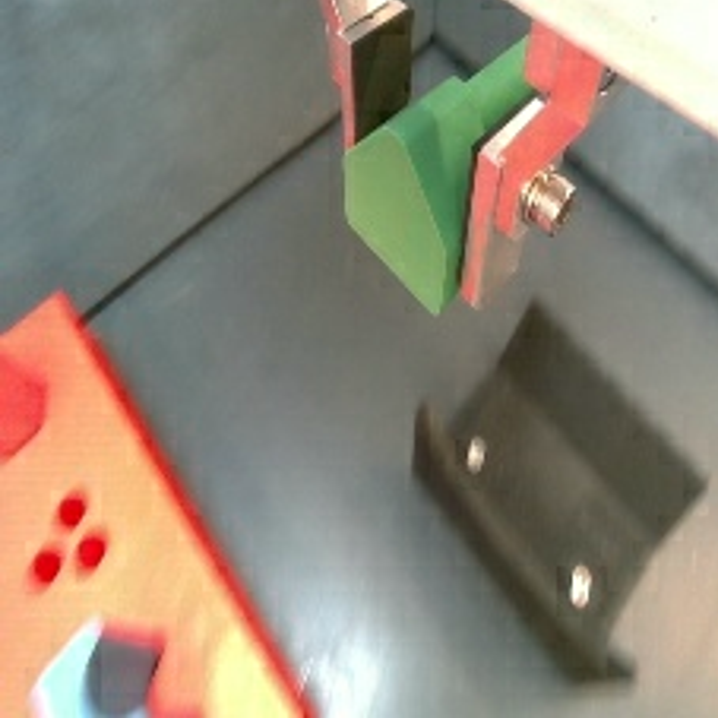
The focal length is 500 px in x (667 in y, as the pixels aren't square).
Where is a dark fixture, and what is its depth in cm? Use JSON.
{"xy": [570, 495], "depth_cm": 28.6}
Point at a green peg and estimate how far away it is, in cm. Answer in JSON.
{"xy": [419, 188], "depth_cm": 13.0}
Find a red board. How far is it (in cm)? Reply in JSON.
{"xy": [112, 542], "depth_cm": 23.4}
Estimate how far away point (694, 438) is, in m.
0.31
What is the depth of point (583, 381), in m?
0.29
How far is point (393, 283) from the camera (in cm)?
35.1
